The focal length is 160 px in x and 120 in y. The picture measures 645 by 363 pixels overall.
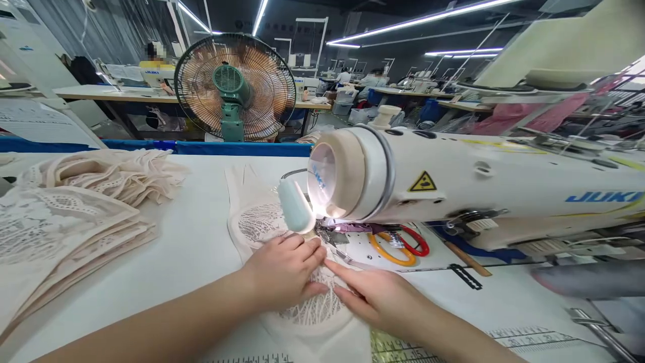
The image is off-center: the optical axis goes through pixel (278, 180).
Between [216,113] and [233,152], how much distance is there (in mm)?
226

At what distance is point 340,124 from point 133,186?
3.935m

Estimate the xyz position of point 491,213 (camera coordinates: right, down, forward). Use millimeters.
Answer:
(170, 35, 127)

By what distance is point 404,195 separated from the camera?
0.111 meters

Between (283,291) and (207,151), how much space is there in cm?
61.7

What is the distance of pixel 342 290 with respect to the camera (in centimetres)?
20.6

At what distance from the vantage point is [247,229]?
0.277 m

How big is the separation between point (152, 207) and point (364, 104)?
501.3 cm

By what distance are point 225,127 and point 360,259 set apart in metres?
0.663

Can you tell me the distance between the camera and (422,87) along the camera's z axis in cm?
273.5

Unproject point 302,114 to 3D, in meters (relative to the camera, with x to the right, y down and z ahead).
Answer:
(0.250, -1.001, 1.784)

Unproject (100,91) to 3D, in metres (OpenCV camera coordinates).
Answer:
(-1.399, -0.929, 1.229)

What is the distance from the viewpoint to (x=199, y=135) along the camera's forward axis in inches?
77.98

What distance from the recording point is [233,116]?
58.7 centimetres

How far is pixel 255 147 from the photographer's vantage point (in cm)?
64.4

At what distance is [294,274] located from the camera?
189 millimetres

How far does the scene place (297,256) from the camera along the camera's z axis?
0.212m
